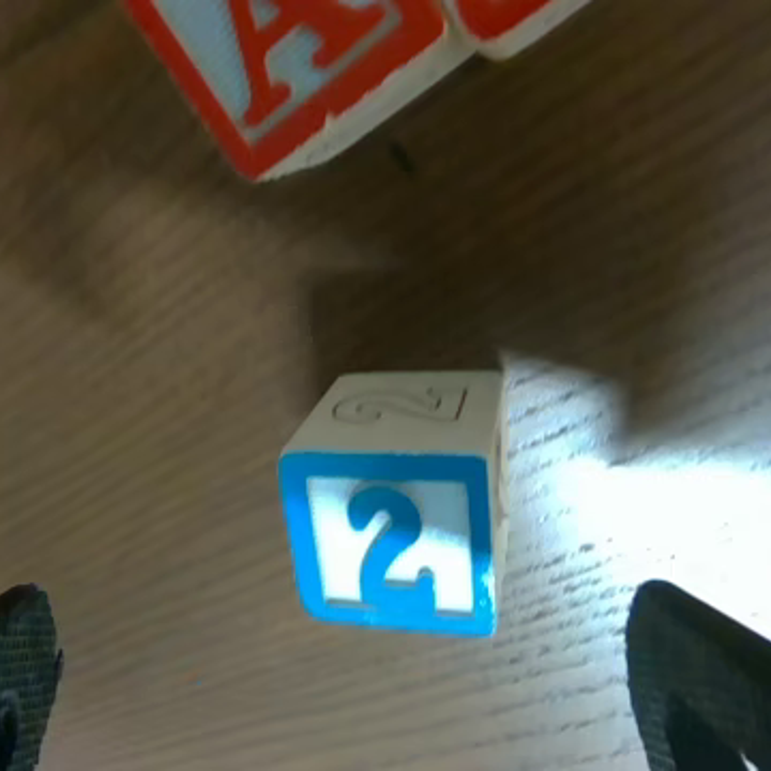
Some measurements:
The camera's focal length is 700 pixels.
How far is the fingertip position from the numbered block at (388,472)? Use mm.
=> about 25 millimetres
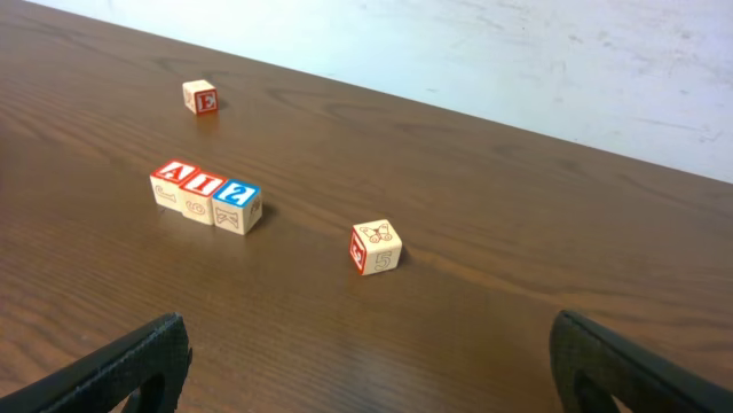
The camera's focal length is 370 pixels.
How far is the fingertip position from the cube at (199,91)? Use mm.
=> about 433 millimetres
